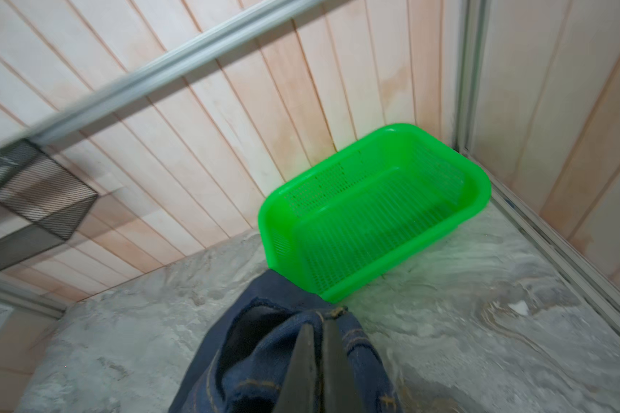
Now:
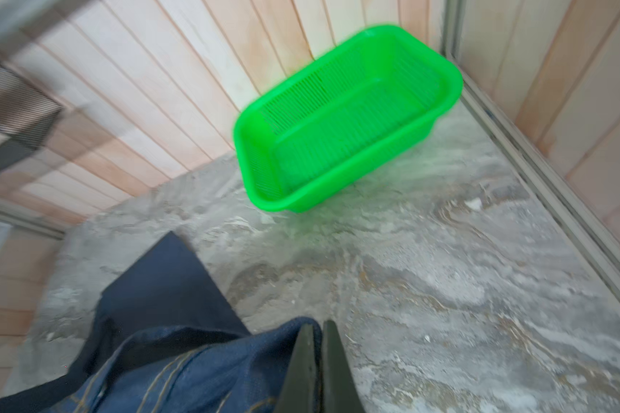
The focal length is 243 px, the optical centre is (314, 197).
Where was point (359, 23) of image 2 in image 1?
[379, 122]
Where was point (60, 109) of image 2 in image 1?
[96, 196]
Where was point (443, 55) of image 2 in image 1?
[456, 147]
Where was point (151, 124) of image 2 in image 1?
[176, 206]
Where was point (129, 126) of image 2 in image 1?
[155, 207]
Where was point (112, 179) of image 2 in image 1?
[126, 256]
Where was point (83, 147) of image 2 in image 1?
[106, 226]
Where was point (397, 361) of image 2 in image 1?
out of view
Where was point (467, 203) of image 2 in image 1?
[511, 306]
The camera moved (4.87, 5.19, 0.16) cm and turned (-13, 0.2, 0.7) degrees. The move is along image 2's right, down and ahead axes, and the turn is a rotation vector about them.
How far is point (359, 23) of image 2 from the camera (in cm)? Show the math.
Match in image 1: (379, 122)
Lens distortion: small, but non-square pixels can throw off triangulation
Depth by eye ≈ 47.8 cm
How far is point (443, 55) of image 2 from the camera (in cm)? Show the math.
Match in image 1: (456, 147)
Lens distortion: small, but non-square pixels can throw off triangulation
Depth by eye ≈ 53.3 cm
